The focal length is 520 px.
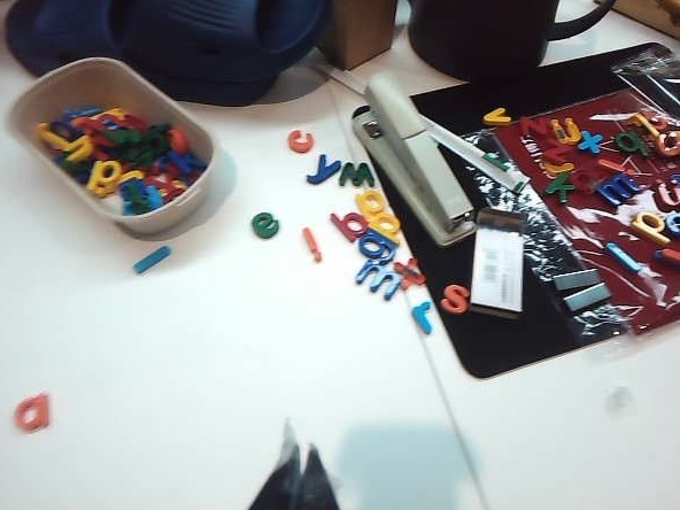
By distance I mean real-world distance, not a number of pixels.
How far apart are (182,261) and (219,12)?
8.41 inches

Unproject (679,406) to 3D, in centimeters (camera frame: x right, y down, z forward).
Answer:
(24.8, 11.0, 37.7)

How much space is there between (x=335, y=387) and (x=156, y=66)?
1.080 ft

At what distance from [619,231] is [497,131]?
142 millimetres

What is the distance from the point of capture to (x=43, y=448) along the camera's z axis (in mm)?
357

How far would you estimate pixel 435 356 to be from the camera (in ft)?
1.290

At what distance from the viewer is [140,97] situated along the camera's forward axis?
48.0cm

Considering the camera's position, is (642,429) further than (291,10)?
No

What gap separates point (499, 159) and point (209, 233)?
0.269m

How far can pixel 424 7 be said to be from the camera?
52.7 centimetres

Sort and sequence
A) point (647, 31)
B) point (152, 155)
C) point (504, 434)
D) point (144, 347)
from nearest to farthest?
point (504, 434), point (144, 347), point (152, 155), point (647, 31)

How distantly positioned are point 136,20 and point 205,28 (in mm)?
61

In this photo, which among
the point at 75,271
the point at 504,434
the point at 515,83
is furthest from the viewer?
the point at 515,83

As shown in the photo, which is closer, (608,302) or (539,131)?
(608,302)

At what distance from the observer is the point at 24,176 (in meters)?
0.471

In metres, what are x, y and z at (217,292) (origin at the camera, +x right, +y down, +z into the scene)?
(-0.097, 0.030, 0.418)

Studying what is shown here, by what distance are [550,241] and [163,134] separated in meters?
0.349

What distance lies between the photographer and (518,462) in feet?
1.168

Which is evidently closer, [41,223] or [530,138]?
[41,223]

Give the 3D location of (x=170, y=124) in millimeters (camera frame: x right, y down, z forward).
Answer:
(-150, -115, 468)

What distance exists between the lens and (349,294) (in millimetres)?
419

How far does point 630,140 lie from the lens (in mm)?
490

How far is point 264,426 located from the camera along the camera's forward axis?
36.6 cm
